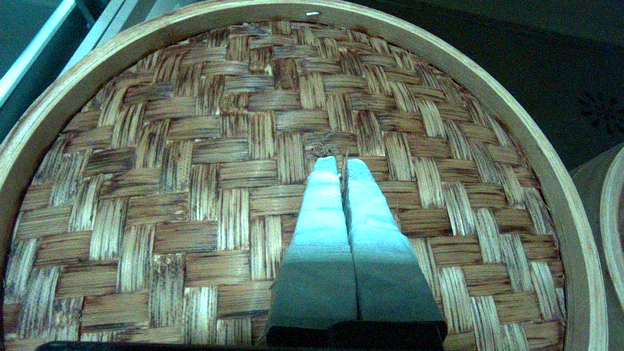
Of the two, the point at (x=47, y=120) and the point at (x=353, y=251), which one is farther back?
The point at (x=47, y=120).

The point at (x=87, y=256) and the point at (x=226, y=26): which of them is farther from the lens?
I think the point at (x=226, y=26).

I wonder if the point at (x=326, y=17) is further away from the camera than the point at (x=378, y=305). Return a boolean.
true

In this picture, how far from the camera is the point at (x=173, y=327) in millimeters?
Close to 116 mm.

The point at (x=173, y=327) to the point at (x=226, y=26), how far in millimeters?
I'd say 162 mm.

